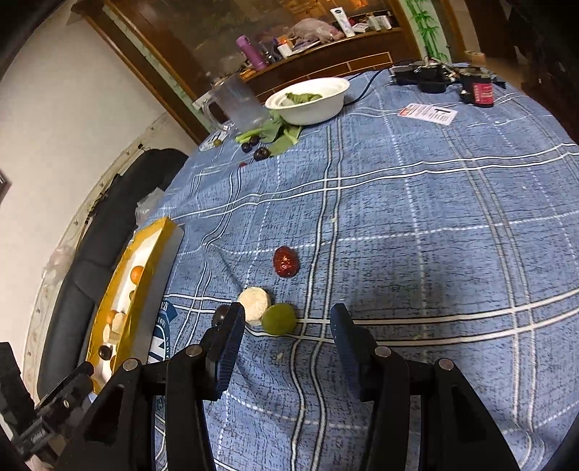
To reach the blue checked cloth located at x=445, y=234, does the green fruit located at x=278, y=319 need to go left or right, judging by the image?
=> Right
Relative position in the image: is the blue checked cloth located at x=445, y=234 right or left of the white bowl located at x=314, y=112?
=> Right
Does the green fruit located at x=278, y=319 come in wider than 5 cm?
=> No
